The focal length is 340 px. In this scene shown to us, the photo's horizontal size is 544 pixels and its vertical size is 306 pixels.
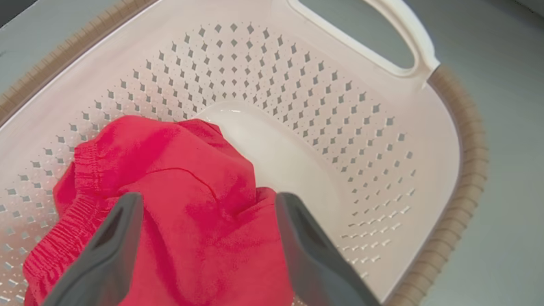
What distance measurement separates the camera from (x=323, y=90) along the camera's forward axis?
0.276m

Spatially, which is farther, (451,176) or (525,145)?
(525,145)

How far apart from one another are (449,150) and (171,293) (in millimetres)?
172

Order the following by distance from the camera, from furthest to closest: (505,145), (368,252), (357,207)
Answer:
(505,145)
(357,207)
(368,252)

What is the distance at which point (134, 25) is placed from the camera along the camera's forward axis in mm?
220

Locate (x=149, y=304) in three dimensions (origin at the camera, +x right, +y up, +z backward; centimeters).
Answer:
(-6.3, -7.9, -16.6)

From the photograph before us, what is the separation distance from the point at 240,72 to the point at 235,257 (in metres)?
0.177

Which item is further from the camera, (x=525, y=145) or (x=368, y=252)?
(x=525, y=145)

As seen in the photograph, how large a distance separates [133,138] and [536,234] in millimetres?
381

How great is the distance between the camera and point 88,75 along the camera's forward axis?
0.706 ft

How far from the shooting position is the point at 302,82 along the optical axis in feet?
0.935

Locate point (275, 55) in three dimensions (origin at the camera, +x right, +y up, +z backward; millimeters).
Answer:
(3, 80, -283)

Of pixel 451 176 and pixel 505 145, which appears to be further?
pixel 505 145

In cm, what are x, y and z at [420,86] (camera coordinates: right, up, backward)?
(8.6, 3.9, -21.3)

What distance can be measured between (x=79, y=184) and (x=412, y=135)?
230 mm

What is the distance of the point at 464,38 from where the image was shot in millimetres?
433

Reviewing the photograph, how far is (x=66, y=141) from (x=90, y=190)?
4.4 centimetres

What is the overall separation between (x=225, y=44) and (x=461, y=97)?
17.5cm

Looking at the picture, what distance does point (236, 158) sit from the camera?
0.280 meters

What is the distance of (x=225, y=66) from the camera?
30.7 centimetres

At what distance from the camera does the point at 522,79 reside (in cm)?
41.9

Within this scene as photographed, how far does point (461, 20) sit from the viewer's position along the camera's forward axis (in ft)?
1.452

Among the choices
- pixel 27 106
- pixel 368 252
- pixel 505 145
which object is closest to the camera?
pixel 27 106
